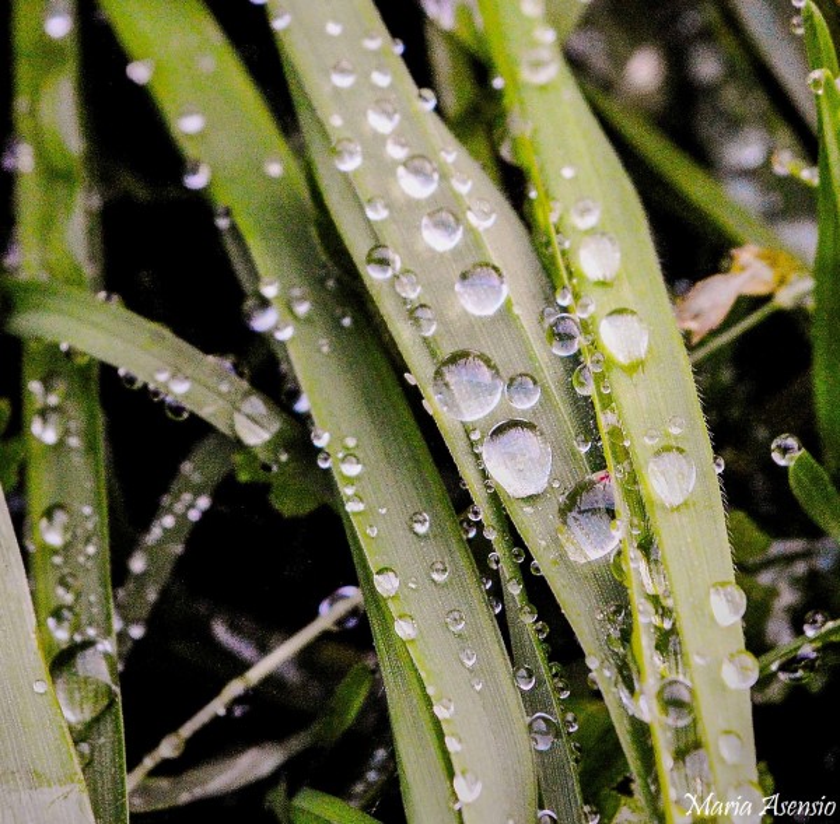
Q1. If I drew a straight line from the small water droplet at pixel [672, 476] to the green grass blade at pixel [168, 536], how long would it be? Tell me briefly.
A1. Best guess: 28 millimeters.

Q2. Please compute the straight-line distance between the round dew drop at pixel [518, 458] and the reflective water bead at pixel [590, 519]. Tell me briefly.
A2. Just about 4 millimeters.

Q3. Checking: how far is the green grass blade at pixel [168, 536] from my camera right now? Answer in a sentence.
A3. The camera is 54 millimeters from the green grass blade at pixel [168, 536].

